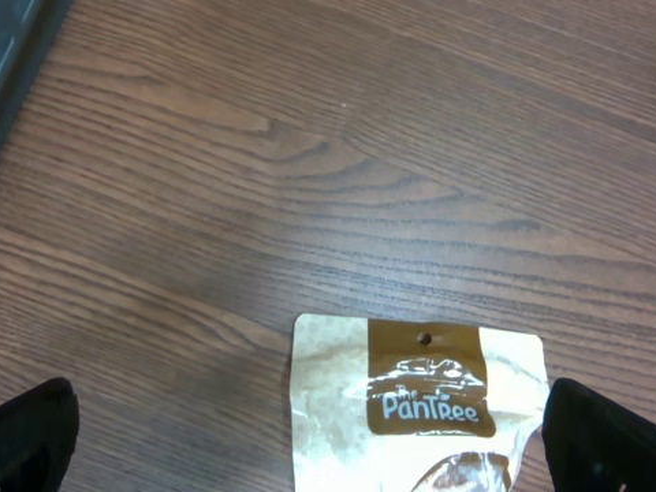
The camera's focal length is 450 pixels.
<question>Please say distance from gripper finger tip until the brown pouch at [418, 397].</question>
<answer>Estimated at 17.1 cm.</answer>
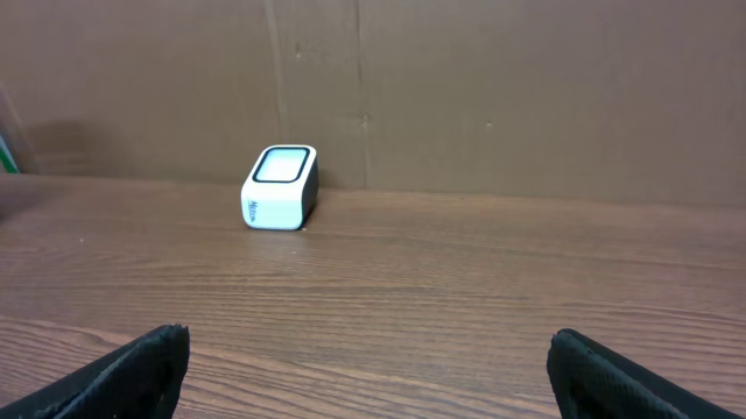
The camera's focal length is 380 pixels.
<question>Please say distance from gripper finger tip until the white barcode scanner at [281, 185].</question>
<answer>Estimated at 44.2 cm.</answer>
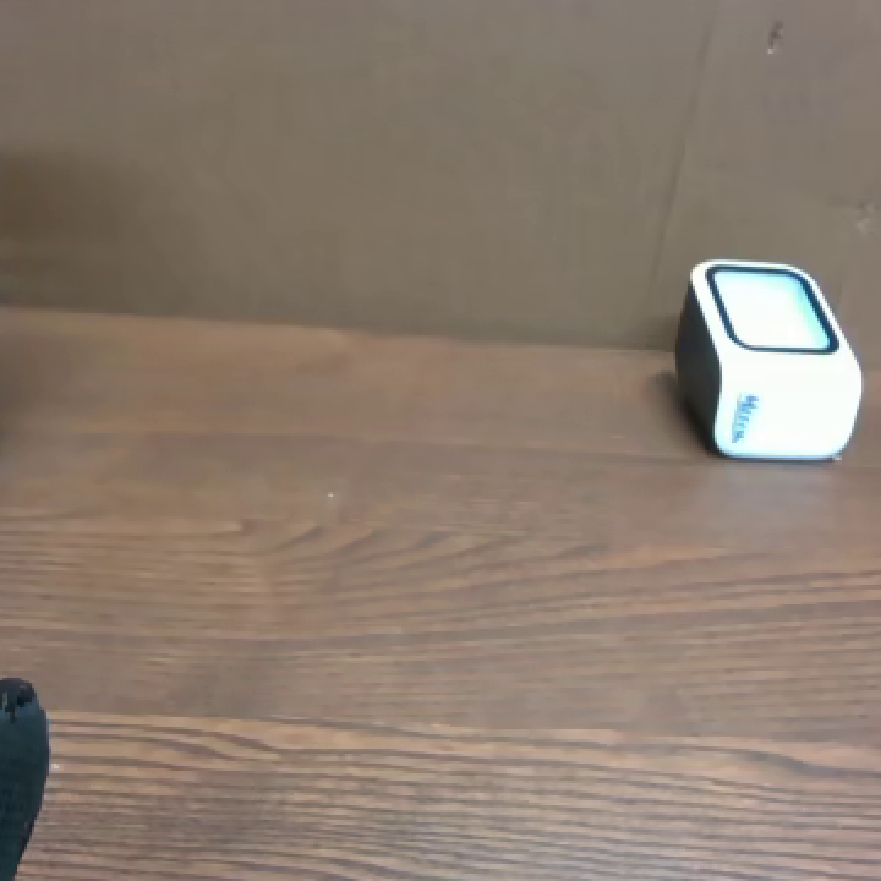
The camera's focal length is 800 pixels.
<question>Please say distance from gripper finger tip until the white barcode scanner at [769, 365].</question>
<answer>Estimated at 42.3 cm.</answer>
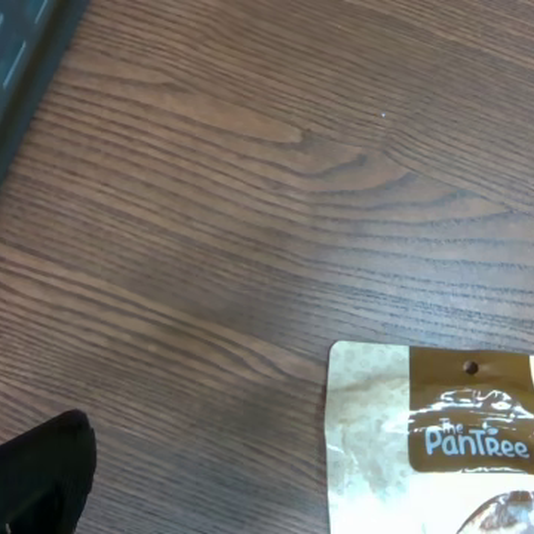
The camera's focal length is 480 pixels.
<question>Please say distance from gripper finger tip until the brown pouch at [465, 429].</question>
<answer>Estimated at 17.1 cm.</answer>
